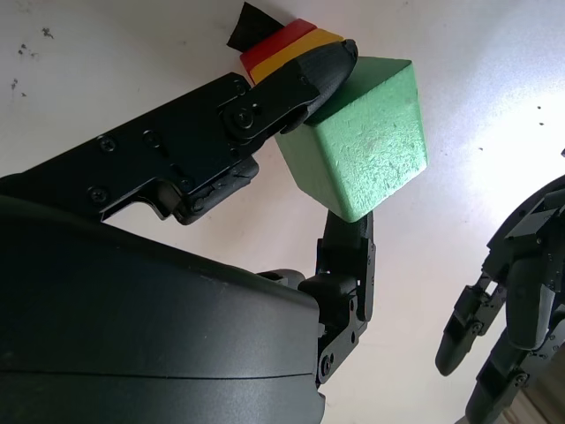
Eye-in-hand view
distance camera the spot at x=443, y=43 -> Maybe 0.271 meters.
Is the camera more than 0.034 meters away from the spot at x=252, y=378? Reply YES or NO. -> YES
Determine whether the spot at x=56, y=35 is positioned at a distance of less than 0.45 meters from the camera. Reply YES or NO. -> YES
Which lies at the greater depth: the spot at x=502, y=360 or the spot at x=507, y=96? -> Probably the spot at x=507, y=96.
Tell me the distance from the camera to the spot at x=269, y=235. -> It's roughly 0.339 meters from the lens.
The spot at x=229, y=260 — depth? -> I'd estimate 0.345 meters.
